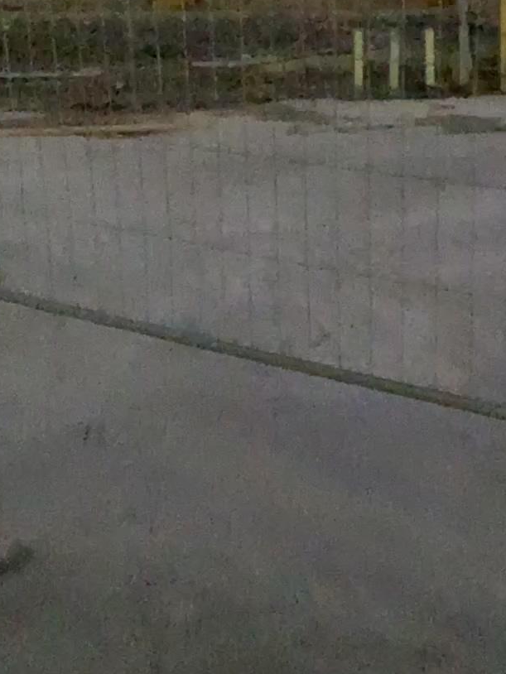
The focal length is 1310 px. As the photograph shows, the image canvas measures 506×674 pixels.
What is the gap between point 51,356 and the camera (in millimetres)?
4337

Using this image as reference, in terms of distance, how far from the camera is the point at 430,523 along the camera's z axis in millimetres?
3149

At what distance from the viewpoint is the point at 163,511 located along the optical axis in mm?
3260

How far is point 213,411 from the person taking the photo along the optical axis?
3.87 metres

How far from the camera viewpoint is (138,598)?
2857 mm

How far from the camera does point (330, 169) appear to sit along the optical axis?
358 cm

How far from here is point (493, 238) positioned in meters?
3.29

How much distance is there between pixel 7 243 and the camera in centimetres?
452

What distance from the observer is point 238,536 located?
312 cm
